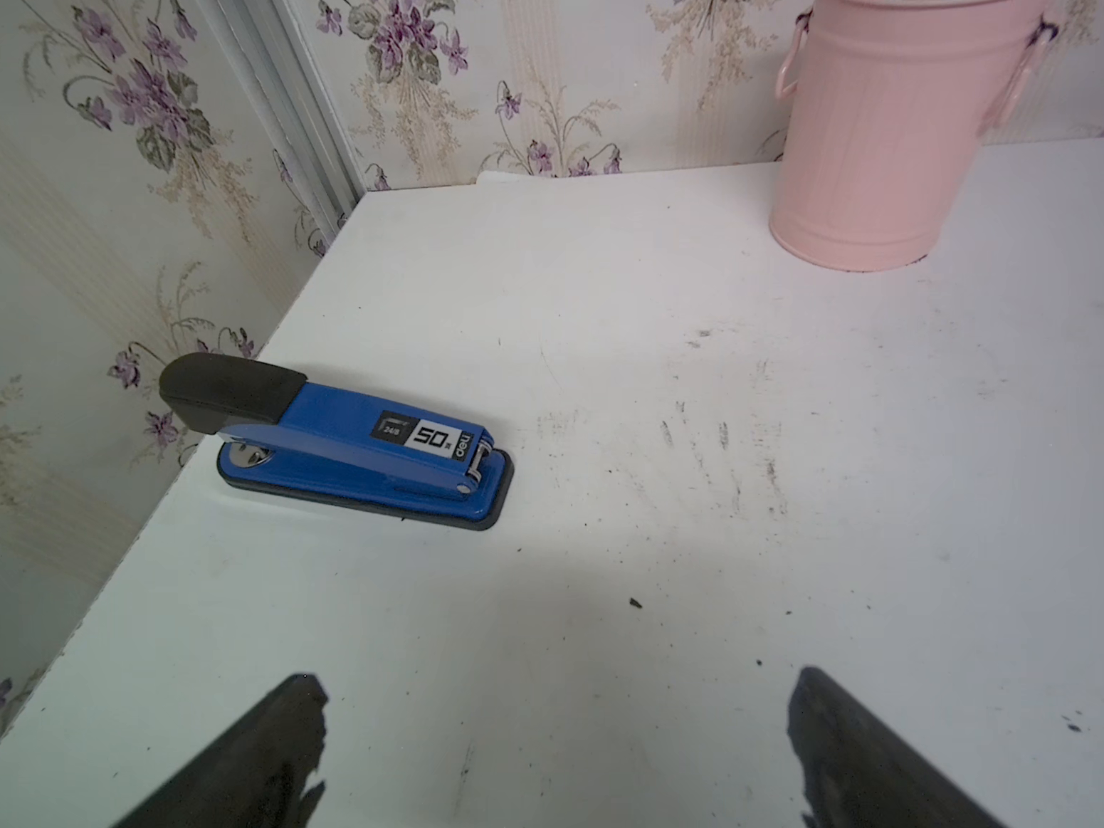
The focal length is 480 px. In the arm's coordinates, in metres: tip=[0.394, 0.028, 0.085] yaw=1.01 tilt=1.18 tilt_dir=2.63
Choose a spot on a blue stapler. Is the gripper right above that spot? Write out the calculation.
Blue stapler: pixel (356, 451)
Where the gripper would land: (592, 756)
Offset right in the image ≈ -0.088 m
Offset up in the image ≈ 0.096 m
Image right, in the arm's axes = (cos(yaw), sin(yaw)) = (cos(1.01), sin(1.01)) = (0.532, 0.847)
Image up, in the arm's axes = (-sin(yaw), cos(yaw)) = (-0.847, 0.532)
Move = offset right × image right + offset up × image up = -0.088 × (0.532, 0.847) + 0.096 × (-0.847, 0.532) = (-0.128, -0.023) m
Target = tip + move = (0.394, 0.028) + (-0.128, -0.023) = (0.266, 0.005) m
Length of the move = √((-0.128)² + (-0.023)²) = 0.130 m
Lined up (within 0.02 m)? 0.130 ≥ 0.02, so no
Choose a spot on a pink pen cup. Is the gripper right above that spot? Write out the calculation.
Pink pen cup: pixel (880, 147)
Where the gripper would land: (592, 756)
Offset right in the image ≈ 0.154 m
Offset up in the image ≈ 0.215 m
Image right, in the arm's axes = (cos(yaw), sin(yaw)) = (cos(1.01), sin(1.01)) = (0.532, 0.847)
Image up, in the arm's axes = (-sin(yaw), cos(yaw)) = (-0.847, 0.532)
Move = offset right × image right + offset up × image up = 0.154 × (0.532, 0.847) + 0.215 × (-0.847, 0.532) = (-0.100, 0.245) m
Target = tip + move = (0.394, 0.028) + (-0.100, 0.245) = (0.294, 0.273) m
Length of the move = √((-0.100)² + 0.245²) = 0.265 m
Lined up (within 0.02 m)? 0.265 ≥ 0.02, so no
